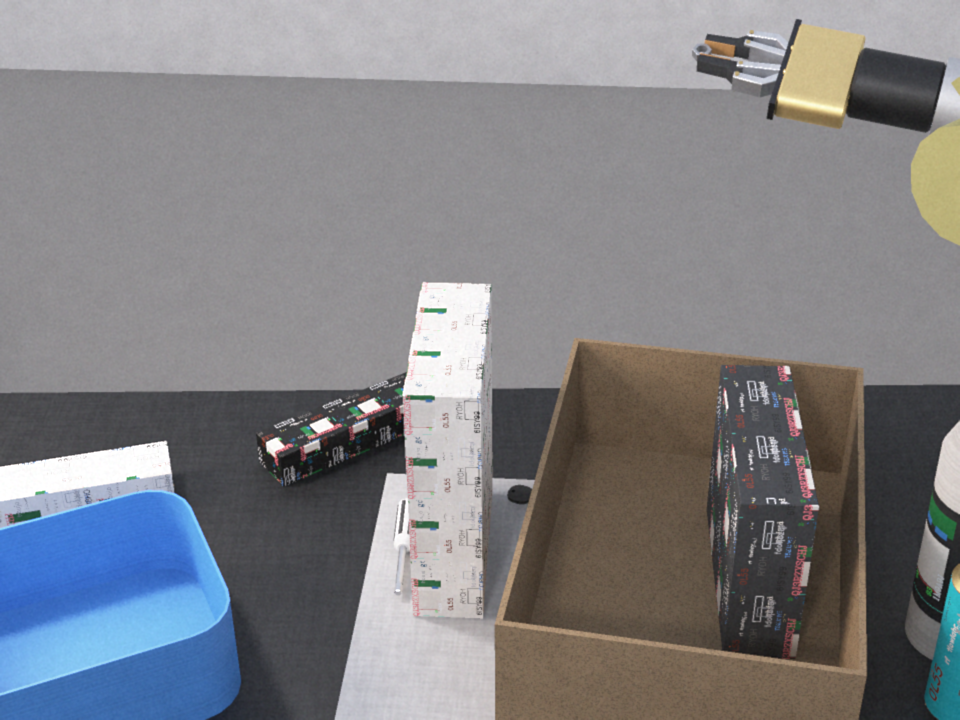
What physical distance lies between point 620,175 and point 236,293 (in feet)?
3.564

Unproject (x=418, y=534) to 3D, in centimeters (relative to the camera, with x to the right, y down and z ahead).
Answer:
(-4.9, 14.0, 119.7)

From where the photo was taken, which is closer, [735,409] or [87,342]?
[735,409]

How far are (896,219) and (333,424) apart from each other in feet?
8.493

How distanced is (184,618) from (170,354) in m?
2.032

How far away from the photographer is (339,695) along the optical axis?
117.6 centimetres

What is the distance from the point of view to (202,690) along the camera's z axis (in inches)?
44.88

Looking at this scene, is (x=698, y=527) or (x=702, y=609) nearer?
(x=702, y=609)

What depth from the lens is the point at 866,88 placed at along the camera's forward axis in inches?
54.04

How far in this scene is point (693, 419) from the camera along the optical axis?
1396mm

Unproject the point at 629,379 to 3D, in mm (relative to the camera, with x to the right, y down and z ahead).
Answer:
(138, 18, 1386)

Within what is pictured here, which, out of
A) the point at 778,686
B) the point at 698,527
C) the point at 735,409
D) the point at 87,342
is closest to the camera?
the point at 778,686

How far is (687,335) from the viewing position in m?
3.265

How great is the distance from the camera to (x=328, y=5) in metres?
4.302

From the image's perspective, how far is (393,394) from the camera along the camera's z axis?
4.761 feet

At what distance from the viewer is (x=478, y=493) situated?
117.0 cm

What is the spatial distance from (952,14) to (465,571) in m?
3.415
